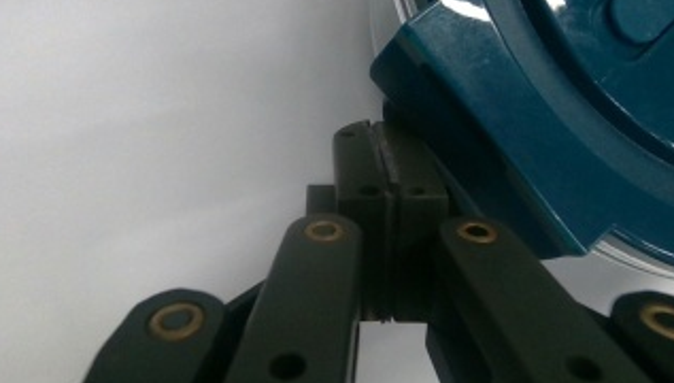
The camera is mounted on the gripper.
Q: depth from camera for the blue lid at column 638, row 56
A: 91 mm.
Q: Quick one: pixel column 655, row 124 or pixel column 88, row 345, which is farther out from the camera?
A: Pixel column 88, row 345.
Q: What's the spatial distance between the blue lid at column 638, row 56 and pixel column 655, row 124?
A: 14 mm.
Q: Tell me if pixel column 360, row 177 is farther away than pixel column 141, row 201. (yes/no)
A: No.
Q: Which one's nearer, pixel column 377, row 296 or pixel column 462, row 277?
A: Pixel column 462, row 277.
